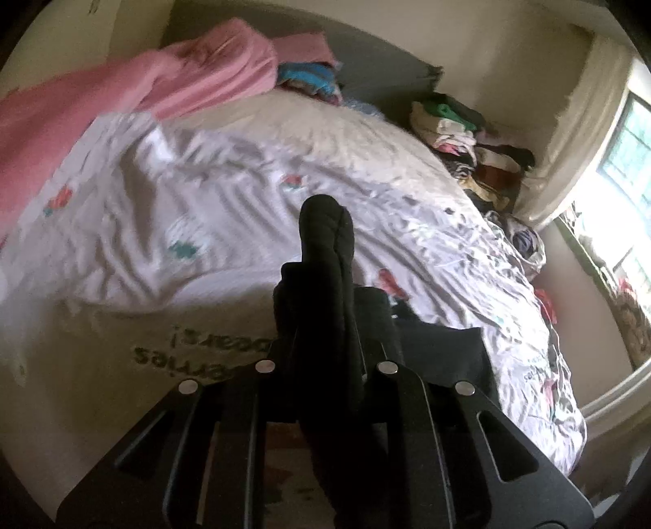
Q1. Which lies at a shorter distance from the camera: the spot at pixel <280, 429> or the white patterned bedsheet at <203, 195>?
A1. spot at pixel <280, 429>

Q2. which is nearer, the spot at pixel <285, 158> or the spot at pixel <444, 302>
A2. spot at pixel <444, 302>

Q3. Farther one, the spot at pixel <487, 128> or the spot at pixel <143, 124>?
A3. spot at pixel <487, 128>

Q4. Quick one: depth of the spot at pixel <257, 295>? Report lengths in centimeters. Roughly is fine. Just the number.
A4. 27

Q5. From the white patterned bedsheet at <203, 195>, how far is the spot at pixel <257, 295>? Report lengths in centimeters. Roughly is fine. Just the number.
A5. 18

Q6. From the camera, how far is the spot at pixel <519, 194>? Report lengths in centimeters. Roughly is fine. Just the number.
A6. 147

